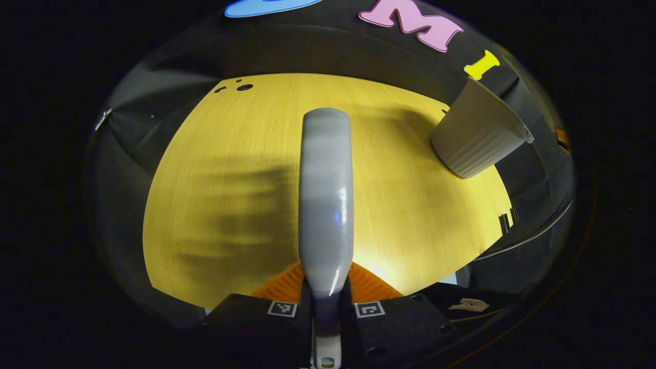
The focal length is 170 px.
The distance from the camera to point (350, 309) is 62 millimeters.
Between point (262, 141) and point (345, 188), the object deeper in the scene is point (262, 141).
Along the camera's viewing axis, point (296, 99) is 353 millimeters out.
From the lens, point (203, 276) is about 148 millimeters away.
